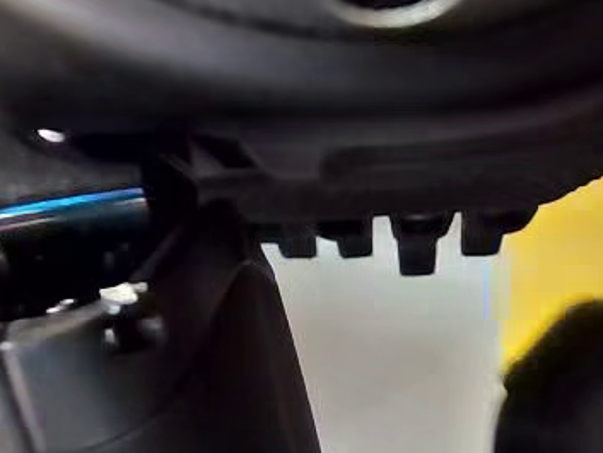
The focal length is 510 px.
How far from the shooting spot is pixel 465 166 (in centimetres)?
7.3

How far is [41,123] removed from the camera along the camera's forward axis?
67 millimetres

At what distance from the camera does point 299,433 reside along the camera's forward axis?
0.070 m

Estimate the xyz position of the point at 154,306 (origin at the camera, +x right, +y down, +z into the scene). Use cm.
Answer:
(-1.5, 0.8, 5.4)

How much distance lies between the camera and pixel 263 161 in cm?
6.9

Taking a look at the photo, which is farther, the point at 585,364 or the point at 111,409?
the point at 585,364

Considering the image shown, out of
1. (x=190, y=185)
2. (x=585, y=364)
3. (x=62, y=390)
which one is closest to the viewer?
(x=62, y=390)

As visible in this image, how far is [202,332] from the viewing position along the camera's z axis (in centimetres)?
5.8

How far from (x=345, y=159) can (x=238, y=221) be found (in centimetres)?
2.0

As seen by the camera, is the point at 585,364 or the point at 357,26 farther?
the point at 585,364

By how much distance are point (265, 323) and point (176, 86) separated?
0.032 metres

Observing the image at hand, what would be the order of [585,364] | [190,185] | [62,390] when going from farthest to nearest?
[585,364], [190,185], [62,390]

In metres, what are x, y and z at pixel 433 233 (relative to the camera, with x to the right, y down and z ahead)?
(0.033, 0.002, 0.127)

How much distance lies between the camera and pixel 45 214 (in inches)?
2.63

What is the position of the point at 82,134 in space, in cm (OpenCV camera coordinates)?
(-2.7, -1.1, 6.8)

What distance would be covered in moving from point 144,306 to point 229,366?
1.3 centimetres

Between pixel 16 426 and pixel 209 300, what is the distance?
23 mm

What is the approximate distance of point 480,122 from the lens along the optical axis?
6.3cm

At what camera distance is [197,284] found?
0.204 ft

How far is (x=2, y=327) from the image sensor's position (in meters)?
0.052

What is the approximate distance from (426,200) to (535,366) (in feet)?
0.196
